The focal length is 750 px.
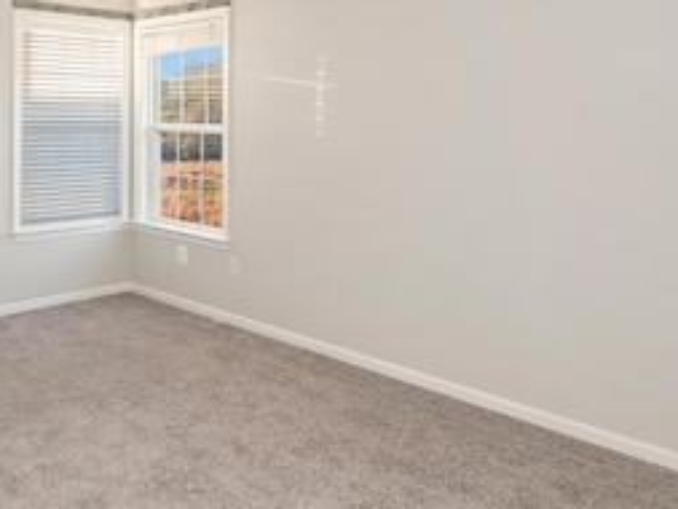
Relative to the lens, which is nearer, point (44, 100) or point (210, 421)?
point (210, 421)

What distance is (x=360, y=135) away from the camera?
14.1 feet

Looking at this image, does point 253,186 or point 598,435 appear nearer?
point 598,435

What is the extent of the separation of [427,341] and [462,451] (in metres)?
0.78

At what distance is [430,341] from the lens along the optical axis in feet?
13.6

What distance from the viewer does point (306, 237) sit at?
460cm

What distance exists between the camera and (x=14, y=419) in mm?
3279

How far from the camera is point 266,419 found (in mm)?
3596

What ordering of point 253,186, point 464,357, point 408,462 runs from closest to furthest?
point 408,462 → point 464,357 → point 253,186

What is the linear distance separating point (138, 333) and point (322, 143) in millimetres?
1661

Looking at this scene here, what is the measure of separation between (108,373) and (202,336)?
2.86 feet

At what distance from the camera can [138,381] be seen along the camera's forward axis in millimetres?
3882

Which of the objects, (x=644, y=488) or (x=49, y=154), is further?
(x=49, y=154)

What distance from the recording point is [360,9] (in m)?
4.19

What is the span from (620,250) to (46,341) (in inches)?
121

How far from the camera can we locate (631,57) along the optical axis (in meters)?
3.44

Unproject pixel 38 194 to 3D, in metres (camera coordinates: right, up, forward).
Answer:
(-2.12, 0.41, 4.96)

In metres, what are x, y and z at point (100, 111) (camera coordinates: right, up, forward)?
(-1.78, 1.07, 5.29)

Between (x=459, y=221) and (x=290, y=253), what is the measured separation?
44.5 inches

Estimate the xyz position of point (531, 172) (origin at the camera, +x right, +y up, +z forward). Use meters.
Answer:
(0.83, 0.39, 3.75)

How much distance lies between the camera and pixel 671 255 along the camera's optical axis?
136 inches

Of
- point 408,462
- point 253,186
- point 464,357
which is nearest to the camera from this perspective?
point 408,462

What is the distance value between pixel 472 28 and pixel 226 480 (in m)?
2.40
